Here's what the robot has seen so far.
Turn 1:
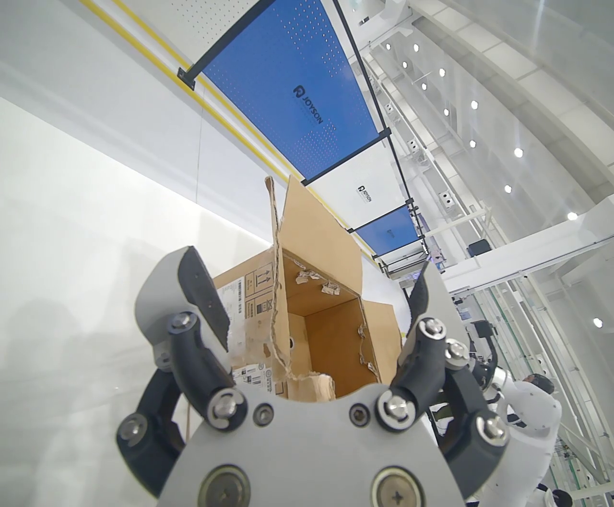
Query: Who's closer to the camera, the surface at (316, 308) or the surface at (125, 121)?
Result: the surface at (316, 308)
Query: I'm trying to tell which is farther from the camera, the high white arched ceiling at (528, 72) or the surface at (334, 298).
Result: The high white arched ceiling at (528, 72), by depth.
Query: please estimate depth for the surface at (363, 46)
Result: Close to 6.12 meters.
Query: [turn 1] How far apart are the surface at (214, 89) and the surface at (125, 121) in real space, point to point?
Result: Looks like 0.93 meters.
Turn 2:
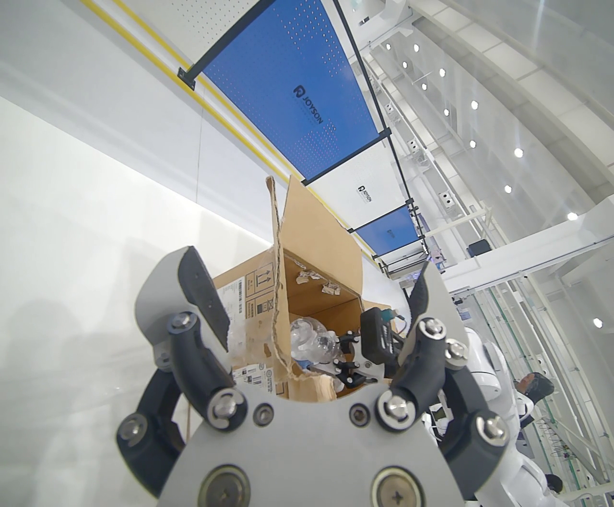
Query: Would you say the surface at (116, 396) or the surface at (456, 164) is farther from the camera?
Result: It's the surface at (456, 164).
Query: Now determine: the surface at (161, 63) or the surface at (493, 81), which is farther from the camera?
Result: I think the surface at (493, 81).
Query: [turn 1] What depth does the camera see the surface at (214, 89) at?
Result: 1.72 meters or so.
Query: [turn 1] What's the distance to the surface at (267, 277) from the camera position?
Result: Somewhere near 0.29 meters.
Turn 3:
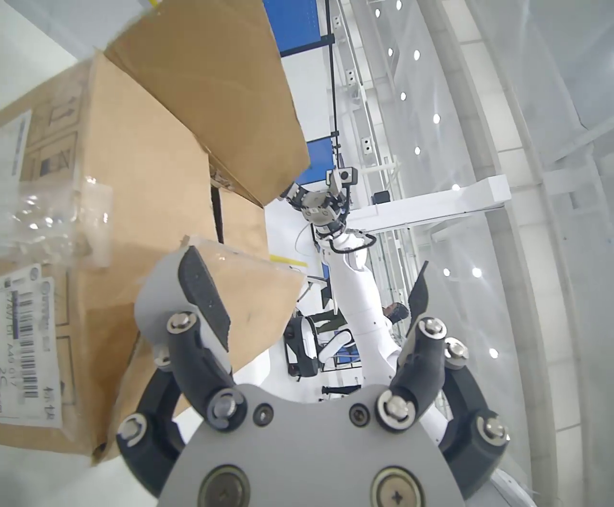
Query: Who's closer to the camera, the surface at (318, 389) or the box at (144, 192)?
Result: The box at (144, 192) is nearer.
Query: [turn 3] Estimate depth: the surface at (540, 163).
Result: Estimated at 4.43 meters.
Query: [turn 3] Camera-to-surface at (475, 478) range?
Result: Approximately 0.05 meters.
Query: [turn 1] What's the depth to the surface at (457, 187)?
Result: Approximately 6.16 meters.
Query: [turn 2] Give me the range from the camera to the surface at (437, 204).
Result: Somewhere near 6.16 meters.
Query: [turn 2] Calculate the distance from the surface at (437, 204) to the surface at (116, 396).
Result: It's about 7.10 meters.
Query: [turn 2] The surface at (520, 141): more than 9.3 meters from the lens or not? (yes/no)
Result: no
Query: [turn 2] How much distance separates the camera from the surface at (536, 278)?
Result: It's about 5.71 meters away.
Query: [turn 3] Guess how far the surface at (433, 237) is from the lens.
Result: Depth: 6.97 meters.
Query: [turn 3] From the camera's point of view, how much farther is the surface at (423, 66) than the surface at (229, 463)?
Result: 5.46 meters more distance.
